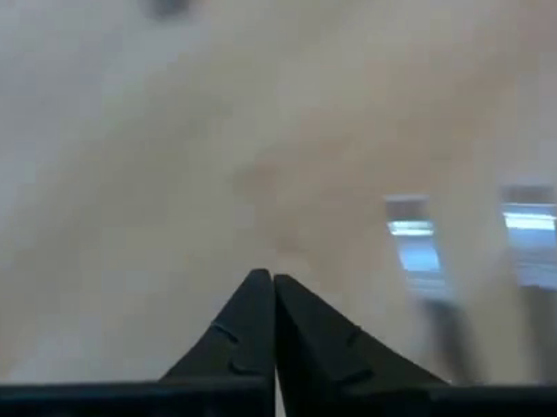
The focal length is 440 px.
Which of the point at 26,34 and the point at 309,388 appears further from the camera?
the point at 26,34

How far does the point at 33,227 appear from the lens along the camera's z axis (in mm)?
133

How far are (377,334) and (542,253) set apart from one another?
69mm

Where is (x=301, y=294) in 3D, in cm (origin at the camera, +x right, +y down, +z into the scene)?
(0.5, 1.8, 9.2)

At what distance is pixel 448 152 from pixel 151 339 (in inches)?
4.77

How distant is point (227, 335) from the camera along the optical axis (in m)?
0.07

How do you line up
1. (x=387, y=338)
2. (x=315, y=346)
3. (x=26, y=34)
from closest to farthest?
(x=315, y=346)
(x=26, y=34)
(x=387, y=338)

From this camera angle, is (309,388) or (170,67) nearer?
(309,388)

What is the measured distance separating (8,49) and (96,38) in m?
0.03

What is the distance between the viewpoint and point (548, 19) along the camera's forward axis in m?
0.17

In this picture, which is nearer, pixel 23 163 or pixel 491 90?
pixel 23 163

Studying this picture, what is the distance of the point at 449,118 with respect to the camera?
0.16 metres

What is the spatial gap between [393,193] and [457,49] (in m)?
0.06

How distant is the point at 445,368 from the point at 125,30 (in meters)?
0.16

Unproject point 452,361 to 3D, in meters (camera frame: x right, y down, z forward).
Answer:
(0.062, 0.055, 0.165)

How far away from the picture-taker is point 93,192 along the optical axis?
0.14m

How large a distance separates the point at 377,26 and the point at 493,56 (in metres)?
0.04

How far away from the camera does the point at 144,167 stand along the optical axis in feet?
0.46

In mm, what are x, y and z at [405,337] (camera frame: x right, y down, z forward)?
(45, 46, 161)

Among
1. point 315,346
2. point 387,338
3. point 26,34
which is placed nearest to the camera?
point 315,346

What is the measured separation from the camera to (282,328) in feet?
0.28

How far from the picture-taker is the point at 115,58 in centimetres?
13.8

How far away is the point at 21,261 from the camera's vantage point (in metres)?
0.13
